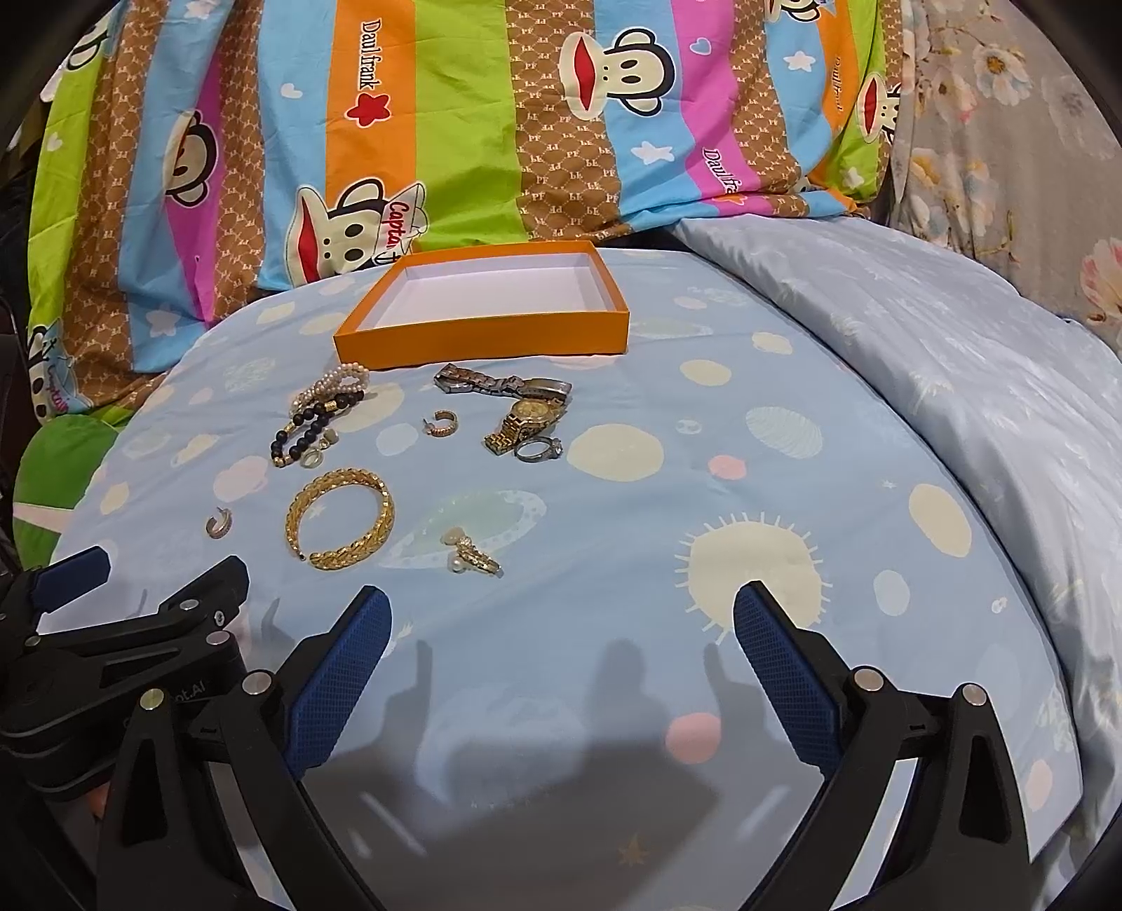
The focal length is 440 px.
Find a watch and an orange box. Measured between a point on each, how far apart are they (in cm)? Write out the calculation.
Watch: pixel (531, 415), depth ≈ 22.6 cm
Orange box: pixel (543, 296), depth ≈ 37.4 cm
Gap in the image plane ≈ 13.1 cm
Depth gap = 37.4 - 22.6 = 14.8 cm
Total distance = √(gap in the image plane² + depth gap²) = √(13.1² + 14.8²) = 19.8 cm
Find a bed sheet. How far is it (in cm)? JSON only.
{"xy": [562, 731], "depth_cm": 12.5}
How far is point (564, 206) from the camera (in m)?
0.515
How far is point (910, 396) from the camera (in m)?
0.230
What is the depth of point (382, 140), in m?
0.443
